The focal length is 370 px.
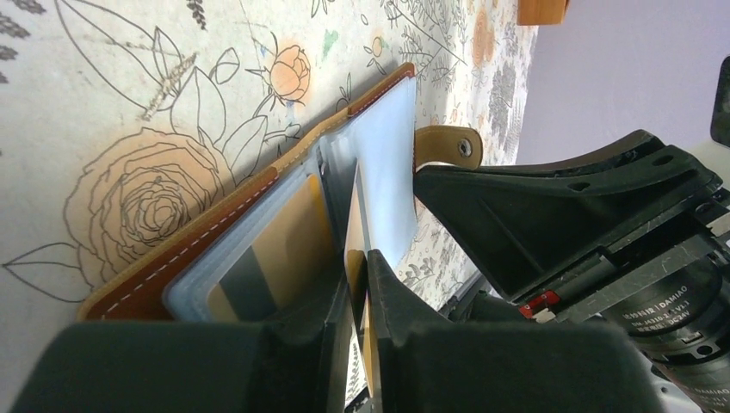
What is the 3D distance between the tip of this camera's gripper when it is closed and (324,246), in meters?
0.02

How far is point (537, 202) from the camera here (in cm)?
17.7

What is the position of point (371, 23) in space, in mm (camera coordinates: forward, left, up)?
(150, -2, 76)

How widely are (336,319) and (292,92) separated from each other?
71 mm

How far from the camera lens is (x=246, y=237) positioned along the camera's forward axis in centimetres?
9.4

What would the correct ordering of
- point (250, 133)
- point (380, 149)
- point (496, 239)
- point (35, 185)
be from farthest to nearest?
point (496, 239), point (380, 149), point (250, 133), point (35, 185)

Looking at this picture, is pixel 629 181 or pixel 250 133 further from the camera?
pixel 629 181

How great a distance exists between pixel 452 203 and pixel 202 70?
0.459ft

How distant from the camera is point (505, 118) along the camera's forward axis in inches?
18.83

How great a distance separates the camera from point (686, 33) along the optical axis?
560 millimetres

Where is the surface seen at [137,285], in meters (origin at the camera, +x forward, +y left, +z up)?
(0.076, 0.048, -0.016)

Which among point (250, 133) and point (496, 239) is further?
point (496, 239)

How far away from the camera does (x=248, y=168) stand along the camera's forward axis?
10.6cm

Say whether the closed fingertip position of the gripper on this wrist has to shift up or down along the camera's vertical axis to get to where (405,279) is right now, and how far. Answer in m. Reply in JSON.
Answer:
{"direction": "down", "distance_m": 0.026}

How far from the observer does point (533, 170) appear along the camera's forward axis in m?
0.20

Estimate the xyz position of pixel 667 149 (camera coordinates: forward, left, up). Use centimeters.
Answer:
(16.6, -13.6, 2.8)

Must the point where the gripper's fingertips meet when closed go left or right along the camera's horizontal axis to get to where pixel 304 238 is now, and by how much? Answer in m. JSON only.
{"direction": "left", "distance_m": 0.018}

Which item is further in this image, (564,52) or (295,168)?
(564,52)

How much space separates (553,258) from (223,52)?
0.552 feet

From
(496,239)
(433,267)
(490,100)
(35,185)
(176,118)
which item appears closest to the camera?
(35,185)

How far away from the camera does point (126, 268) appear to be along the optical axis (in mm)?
79

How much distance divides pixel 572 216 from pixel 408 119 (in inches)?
3.52

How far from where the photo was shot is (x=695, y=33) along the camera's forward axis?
1.821 feet

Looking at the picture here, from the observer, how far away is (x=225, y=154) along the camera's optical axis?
0.10 metres

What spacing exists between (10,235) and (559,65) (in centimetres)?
74.3

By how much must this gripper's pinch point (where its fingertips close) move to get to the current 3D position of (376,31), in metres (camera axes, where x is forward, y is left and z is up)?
(0.005, -0.006, 0.094)

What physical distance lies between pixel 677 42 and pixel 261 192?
2.404 feet
